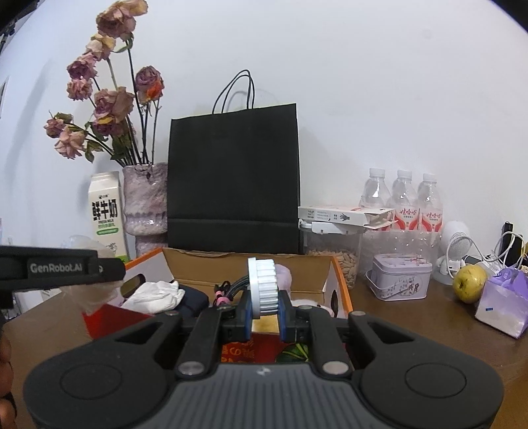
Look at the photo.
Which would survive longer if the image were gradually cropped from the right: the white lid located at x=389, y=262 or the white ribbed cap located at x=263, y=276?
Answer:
The white ribbed cap.
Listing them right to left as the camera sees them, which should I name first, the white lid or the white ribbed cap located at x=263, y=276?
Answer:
The white lid.
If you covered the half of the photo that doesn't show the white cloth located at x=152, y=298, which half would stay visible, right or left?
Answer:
Left.
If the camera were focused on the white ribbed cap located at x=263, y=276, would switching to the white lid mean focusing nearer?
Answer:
No.
